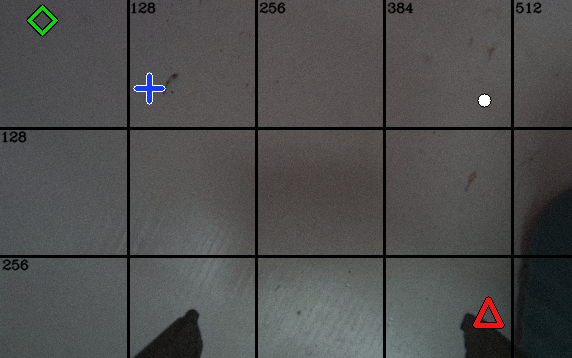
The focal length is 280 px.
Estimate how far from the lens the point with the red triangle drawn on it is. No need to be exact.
0.14 metres
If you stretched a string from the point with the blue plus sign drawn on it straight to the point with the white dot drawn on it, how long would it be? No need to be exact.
0.16 metres
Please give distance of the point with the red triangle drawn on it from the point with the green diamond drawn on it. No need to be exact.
0.25 metres
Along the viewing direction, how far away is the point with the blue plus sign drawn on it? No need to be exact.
0.14 metres
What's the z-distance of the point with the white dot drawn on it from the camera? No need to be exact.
0.13 metres
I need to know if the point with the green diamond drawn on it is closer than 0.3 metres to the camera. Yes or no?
yes
